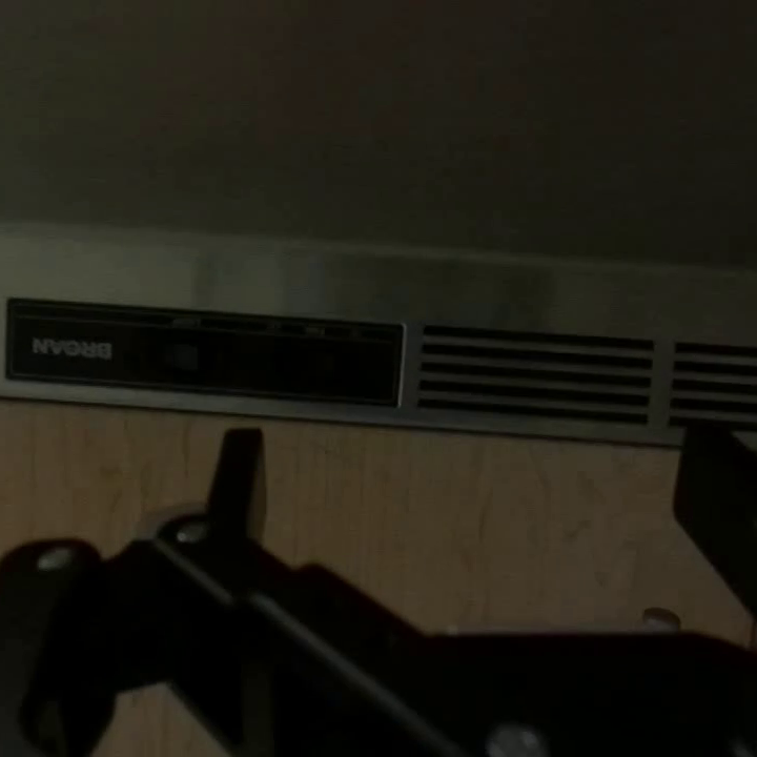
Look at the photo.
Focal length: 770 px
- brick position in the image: not in view
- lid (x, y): no lid in view
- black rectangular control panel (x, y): [206, 353]
